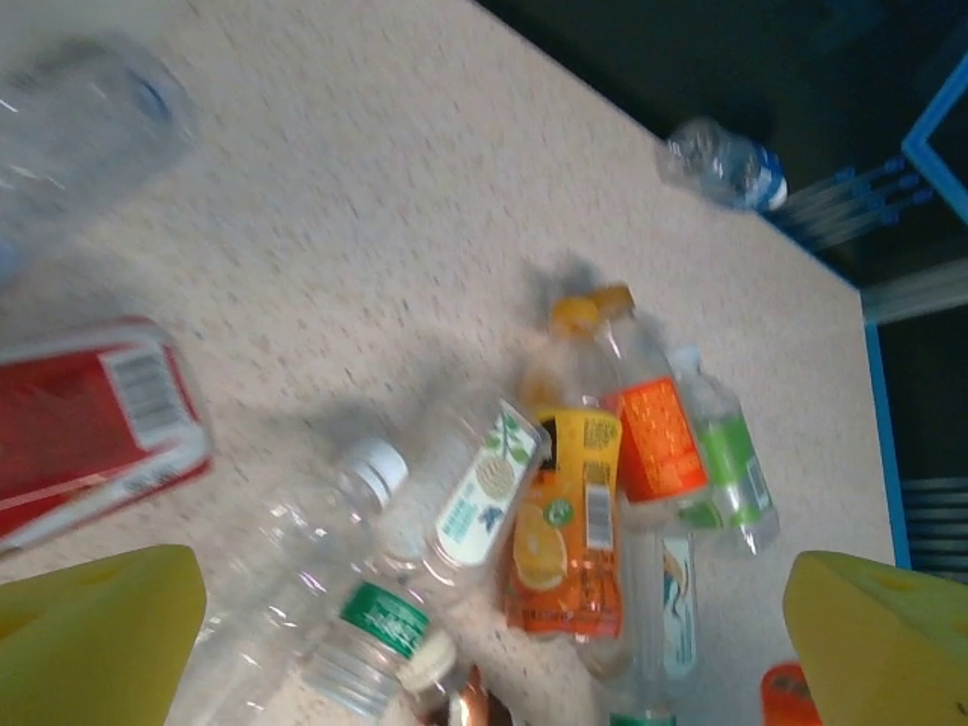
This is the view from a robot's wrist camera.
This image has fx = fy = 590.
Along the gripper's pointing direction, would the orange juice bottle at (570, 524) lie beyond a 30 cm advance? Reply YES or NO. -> NO
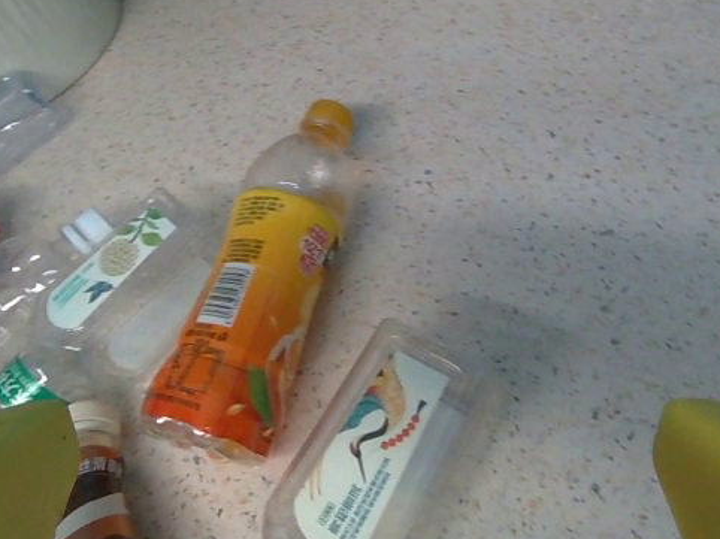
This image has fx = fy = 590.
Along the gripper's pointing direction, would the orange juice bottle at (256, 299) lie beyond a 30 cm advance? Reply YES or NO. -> NO
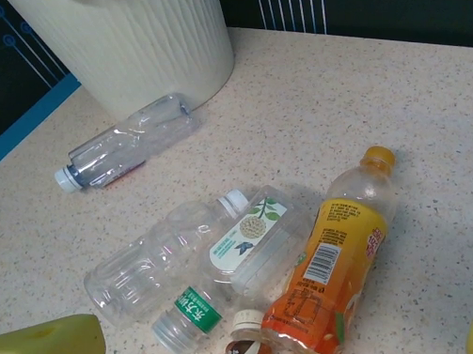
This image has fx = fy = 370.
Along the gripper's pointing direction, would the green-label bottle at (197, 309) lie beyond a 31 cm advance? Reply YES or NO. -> NO
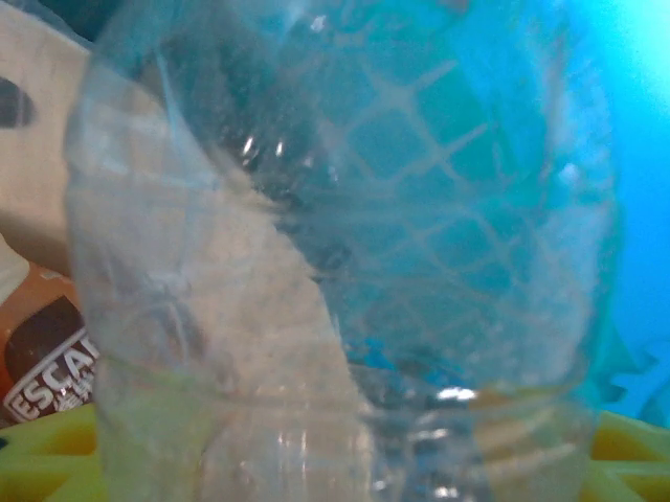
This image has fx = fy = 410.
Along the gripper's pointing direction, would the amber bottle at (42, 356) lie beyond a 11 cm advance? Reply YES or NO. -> NO
